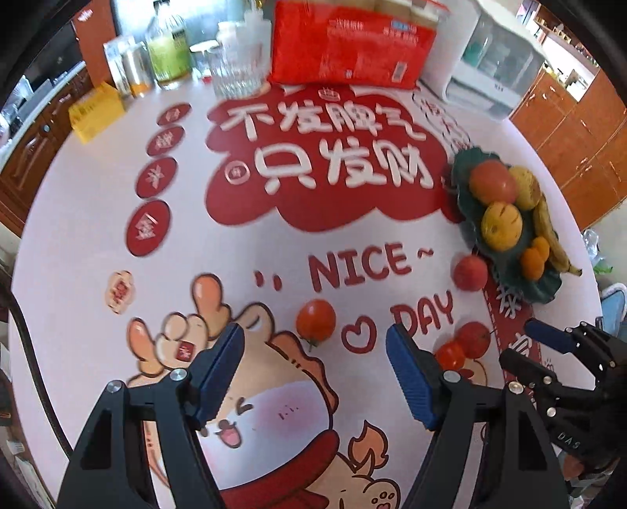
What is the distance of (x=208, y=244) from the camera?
7.55 inches

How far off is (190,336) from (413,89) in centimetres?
53.7

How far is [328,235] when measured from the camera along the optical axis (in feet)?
0.679

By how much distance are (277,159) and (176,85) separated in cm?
29.7

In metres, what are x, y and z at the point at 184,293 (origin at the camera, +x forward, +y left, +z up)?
(0.174, 0.102, -0.023)

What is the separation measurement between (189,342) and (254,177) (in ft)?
0.530

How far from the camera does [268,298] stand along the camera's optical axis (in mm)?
181

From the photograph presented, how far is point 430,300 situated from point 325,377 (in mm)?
113

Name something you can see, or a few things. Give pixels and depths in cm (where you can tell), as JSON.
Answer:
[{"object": "dark green leaf-shaped plate", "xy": [470, 204], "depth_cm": 22.6}, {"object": "yellow box", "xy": [96, 114]}, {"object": "glass", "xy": [237, 76]}]

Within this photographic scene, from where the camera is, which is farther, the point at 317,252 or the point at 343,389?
the point at 317,252

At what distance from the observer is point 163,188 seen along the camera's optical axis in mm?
208

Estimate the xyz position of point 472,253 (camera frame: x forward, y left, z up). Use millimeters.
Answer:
(221, -176, 13)

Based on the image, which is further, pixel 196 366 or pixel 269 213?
pixel 269 213

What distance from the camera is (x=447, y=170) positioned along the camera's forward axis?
10.47 inches

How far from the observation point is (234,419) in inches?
5.66

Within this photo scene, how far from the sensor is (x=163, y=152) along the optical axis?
227mm

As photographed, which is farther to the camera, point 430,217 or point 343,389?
point 430,217

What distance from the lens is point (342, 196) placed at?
0.737 feet
